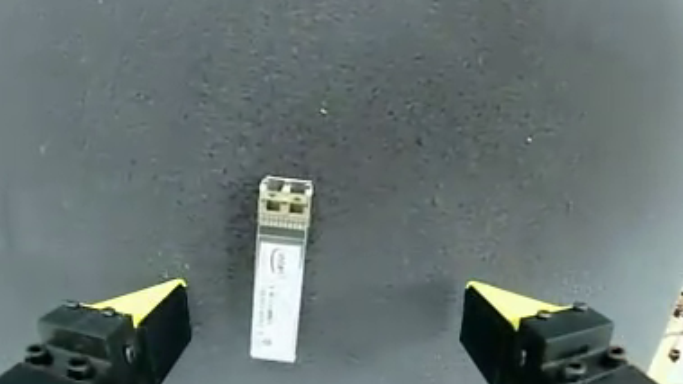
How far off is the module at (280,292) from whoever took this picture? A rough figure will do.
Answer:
10 centimeters
